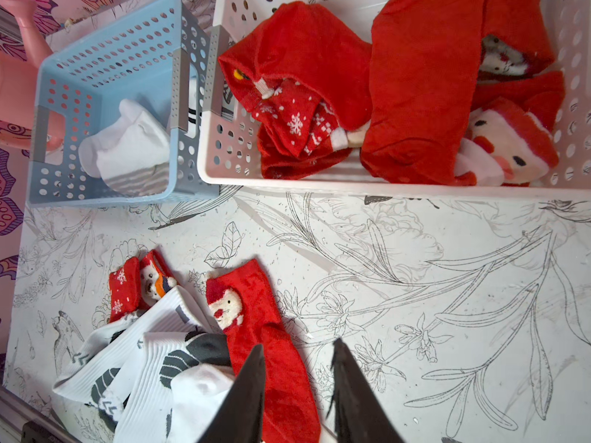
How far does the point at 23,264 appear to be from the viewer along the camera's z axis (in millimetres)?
523

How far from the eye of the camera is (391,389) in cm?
23.6

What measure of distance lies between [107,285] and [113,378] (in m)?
0.141

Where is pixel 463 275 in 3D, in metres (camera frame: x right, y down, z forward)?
(0.148, 0.044, 0.218)

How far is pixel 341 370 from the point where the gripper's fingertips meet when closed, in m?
0.021

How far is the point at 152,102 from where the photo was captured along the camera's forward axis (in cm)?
38.7

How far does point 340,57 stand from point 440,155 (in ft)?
0.406

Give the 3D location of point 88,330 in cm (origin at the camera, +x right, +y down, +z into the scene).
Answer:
(-34.6, 17.0, 42.3)

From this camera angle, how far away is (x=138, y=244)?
0.387 m

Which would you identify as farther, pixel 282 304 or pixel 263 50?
pixel 282 304

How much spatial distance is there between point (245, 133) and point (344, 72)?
0.120 metres

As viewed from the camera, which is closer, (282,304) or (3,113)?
(282,304)

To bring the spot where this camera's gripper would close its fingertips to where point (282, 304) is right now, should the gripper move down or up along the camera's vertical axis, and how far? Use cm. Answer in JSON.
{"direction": "down", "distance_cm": 3.9}

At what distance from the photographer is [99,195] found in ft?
1.399

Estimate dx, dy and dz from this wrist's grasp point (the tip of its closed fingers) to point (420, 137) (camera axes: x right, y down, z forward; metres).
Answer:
(0.095, -0.109, 0.094)

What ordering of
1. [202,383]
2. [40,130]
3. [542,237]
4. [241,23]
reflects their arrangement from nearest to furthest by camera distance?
[542,237] → [241,23] → [202,383] → [40,130]

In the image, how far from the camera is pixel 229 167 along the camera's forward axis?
261mm

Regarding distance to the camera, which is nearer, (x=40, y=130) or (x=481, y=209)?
(x=481, y=209)

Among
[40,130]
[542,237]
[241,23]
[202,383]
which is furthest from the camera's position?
[40,130]

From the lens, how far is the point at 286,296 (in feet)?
0.936

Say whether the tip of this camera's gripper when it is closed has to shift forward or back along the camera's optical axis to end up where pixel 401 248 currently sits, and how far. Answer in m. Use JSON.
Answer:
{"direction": "forward", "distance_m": 0.143}

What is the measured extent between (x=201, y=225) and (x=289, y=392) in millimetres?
217

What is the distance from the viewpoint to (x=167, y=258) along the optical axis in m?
0.361

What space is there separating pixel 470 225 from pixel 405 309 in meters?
0.091

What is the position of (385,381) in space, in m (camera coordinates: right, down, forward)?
(0.085, 0.141, 0.239)

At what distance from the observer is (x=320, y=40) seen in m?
0.215

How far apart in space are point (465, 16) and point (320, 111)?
0.401 feet
